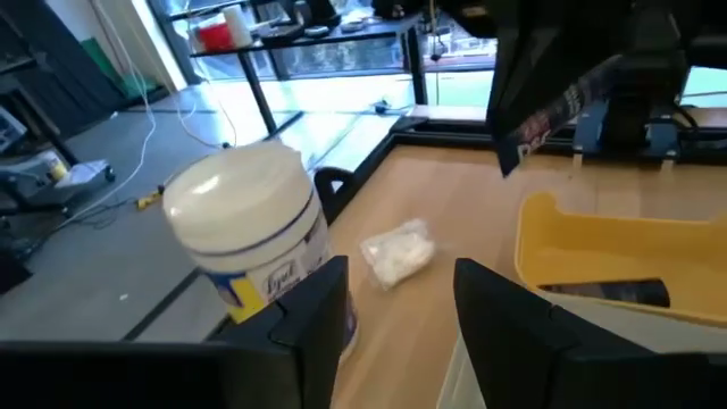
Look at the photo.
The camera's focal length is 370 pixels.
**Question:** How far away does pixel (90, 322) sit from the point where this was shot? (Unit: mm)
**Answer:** Around 1734 millimeters.

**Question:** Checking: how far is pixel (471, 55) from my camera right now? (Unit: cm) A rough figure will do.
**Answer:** Close to 301 centimeters.

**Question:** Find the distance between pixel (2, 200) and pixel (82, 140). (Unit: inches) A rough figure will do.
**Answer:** Straight line: 65 inches.

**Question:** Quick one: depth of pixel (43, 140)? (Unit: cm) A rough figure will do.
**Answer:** Looks like 293 centimeters.

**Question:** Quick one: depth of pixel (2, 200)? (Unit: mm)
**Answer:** Its depth is about 2616 millimeters.

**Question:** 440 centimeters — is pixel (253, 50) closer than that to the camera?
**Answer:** yep

